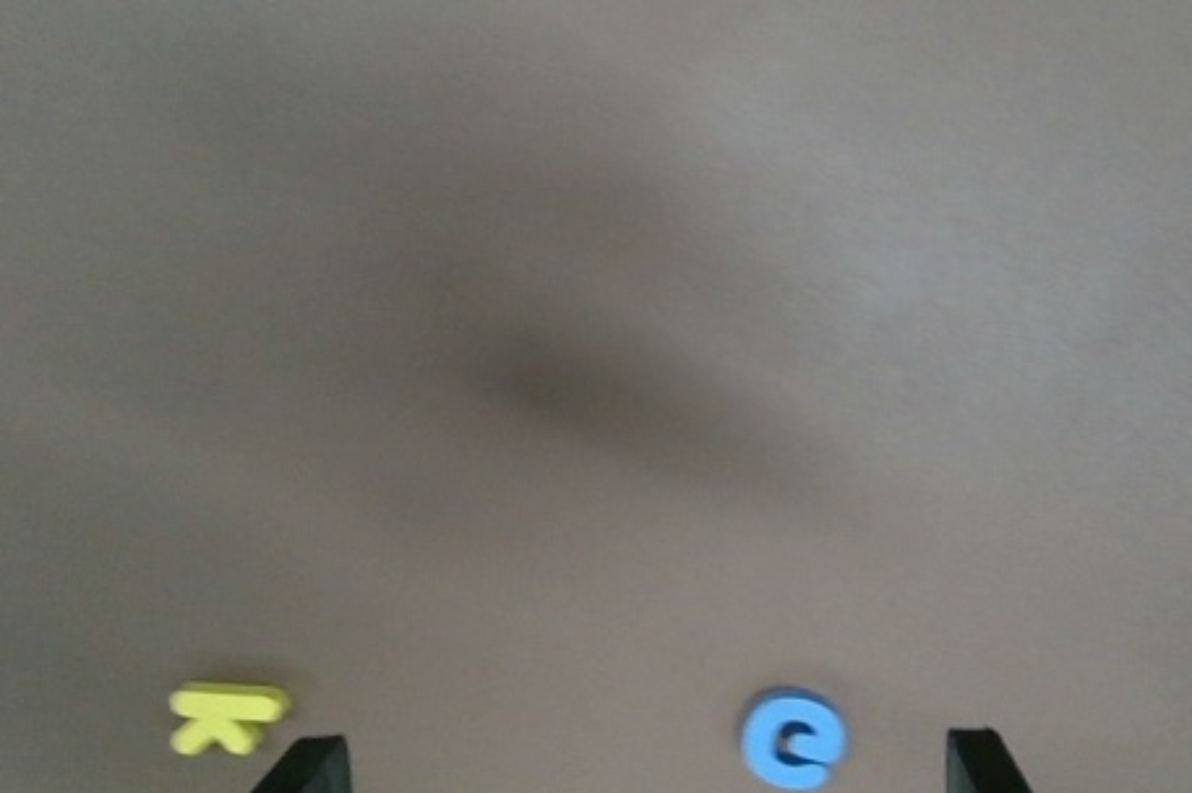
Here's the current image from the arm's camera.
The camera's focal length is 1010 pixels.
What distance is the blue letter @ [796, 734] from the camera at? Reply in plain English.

Looks like 0.322 m.

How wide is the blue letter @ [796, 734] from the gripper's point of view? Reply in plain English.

It's about 0.031 m across.

